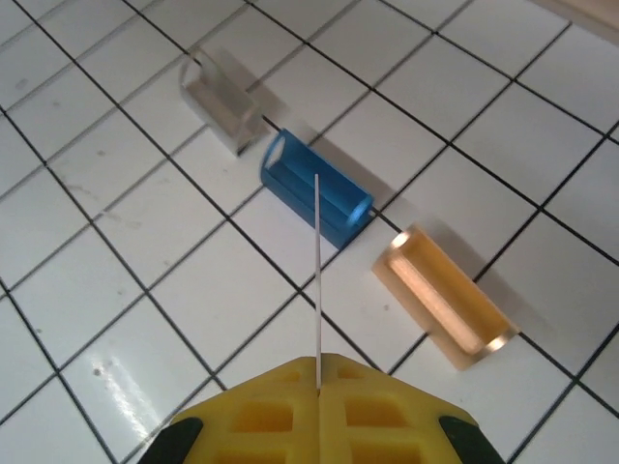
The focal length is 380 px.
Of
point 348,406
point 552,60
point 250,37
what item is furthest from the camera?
point 250,37

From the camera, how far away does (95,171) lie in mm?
400

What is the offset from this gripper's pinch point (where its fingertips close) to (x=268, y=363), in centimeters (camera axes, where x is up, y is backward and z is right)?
(-7.1, -22.2, -3.6)

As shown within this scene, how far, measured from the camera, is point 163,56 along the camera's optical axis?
447 mm

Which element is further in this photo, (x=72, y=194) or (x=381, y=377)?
(x=72, y=194)

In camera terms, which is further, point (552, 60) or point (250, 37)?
point (250, 37)

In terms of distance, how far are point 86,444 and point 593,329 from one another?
0.42 m

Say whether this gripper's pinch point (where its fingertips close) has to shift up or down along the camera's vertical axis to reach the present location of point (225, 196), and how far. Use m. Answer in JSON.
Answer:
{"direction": "up", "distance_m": 0.073}

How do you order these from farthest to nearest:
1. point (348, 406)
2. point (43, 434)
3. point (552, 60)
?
point (552, 60)
point (43, 434)
point (348, 406)

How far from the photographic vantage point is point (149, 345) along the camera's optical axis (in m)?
0.33

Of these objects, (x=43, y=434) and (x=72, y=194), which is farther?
(x=72, y=194)

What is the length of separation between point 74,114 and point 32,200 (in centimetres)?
10.9

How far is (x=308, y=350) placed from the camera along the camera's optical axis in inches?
12.41

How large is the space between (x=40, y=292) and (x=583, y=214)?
1.641ft

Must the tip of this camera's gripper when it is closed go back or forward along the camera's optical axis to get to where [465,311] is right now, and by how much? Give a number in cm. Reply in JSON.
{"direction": "forward", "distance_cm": 19.5}

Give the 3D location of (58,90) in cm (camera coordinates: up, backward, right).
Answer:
(17.2, -44.6, -29.6)

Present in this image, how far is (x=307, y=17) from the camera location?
44.2 centimetres

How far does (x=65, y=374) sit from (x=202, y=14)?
42.2 cm

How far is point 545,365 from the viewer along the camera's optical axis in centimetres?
29.1

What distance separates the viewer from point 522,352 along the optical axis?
29.6 cm

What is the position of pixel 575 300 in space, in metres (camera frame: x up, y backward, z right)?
(-0.052, -0.305, 0.215)

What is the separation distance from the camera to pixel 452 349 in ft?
0.97

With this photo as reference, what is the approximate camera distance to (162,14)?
1.549 feet

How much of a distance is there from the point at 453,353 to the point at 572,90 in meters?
0.29

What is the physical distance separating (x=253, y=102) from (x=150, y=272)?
0.604 ft

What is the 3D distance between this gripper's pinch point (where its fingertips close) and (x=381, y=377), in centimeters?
2.1

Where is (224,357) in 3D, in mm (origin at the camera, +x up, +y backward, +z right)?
(-102, -320, -71)
